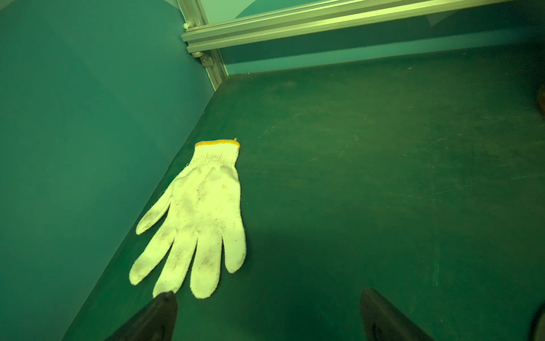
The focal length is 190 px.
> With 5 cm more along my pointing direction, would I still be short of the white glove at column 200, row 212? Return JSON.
{"result": true}
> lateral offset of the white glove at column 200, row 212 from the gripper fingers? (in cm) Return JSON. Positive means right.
{"right_cm": -8.3}
